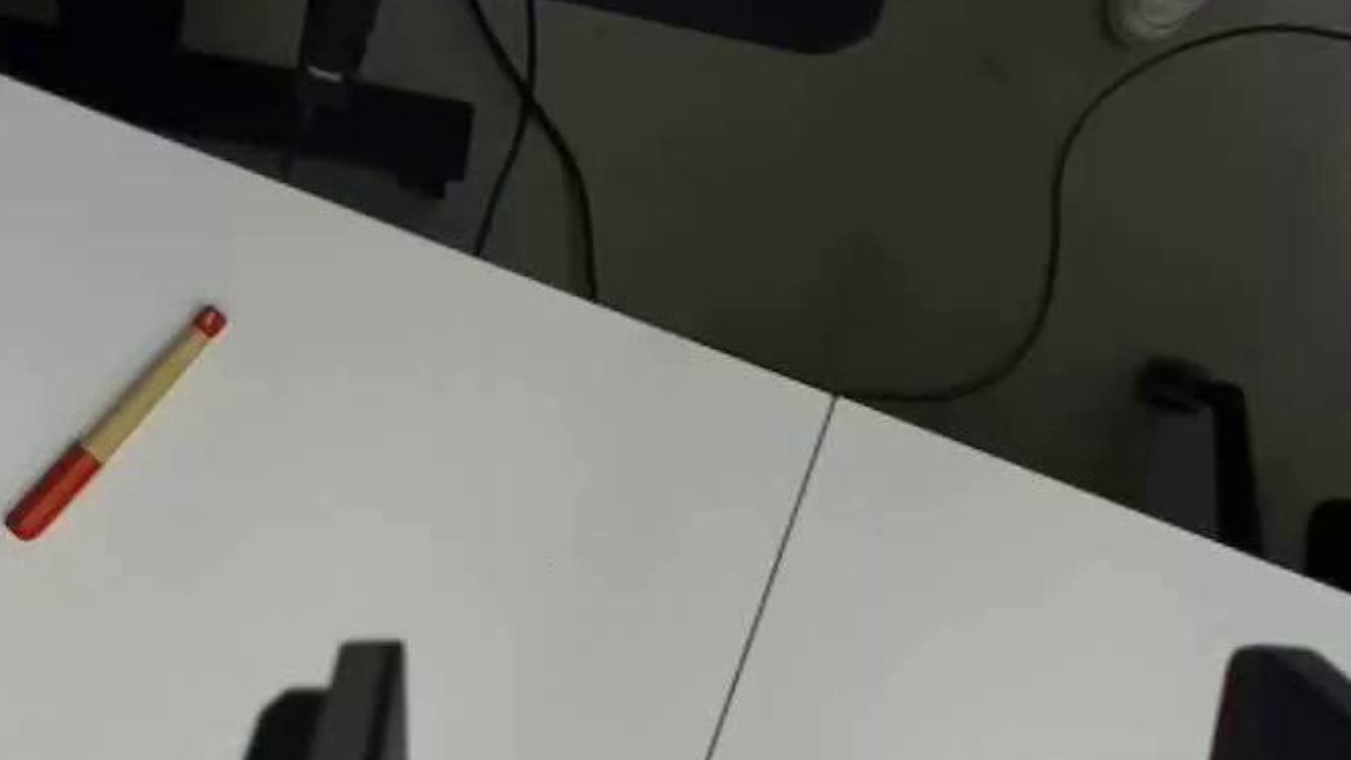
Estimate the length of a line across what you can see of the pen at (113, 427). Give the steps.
Real size ~ 13.2 cm
Opposite edges: (12, 535), (222, 314)
Apparent size = sqrt((222 - 12)**2 + (535 - 314)**2) = 305 px
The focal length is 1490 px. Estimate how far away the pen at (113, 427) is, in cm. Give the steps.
Distance = focal length * real size / apparent size = 1490 * 13.2 / 305 = 64.5 cm
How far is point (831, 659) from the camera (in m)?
0.758
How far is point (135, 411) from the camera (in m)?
0.655
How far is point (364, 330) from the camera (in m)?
0.690
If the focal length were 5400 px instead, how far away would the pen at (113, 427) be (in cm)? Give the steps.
Distance = focal length * real size / apparent size = 5400 * 13.2 / 305 = 233.7 cm
